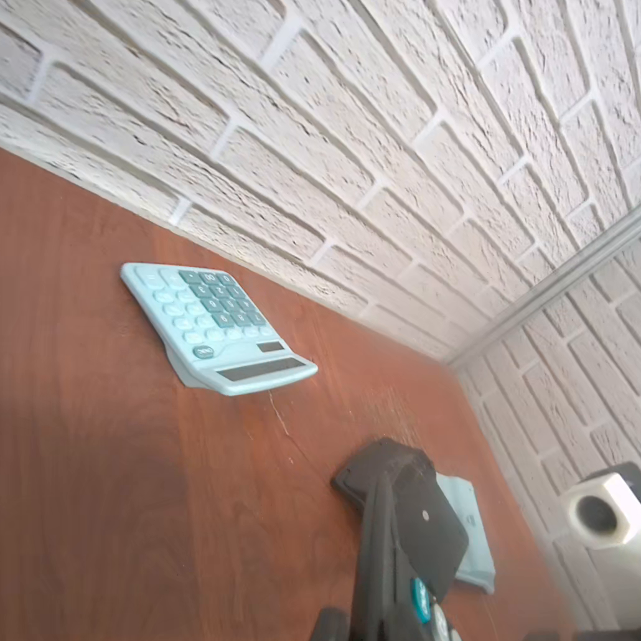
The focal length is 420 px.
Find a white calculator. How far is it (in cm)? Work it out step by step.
Pixel: (226, 350)
Endpoints: (143, 263), (265, 390)
Apparent span = √((265 − 143)² + (390 − 263)²) = 176 px
True span ≈ 14.7 cm
Distance from the camera = focal length × true span / apparent span = 420 × 14.7 / 176 = 35.1 cm
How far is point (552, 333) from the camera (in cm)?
77.5
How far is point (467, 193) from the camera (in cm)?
56.4
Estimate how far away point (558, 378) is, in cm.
75.3
